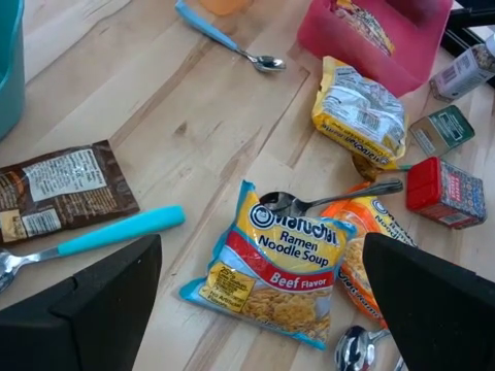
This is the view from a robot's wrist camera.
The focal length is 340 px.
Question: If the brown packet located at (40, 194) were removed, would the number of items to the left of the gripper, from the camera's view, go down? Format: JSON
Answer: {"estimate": "yes"}

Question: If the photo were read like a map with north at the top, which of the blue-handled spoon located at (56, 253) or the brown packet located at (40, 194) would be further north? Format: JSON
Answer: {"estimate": "the brown packet"}

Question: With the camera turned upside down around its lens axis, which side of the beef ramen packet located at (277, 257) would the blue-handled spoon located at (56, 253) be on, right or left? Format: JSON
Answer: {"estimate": "right"}

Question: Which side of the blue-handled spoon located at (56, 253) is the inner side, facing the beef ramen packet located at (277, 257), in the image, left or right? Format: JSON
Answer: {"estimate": "right"}

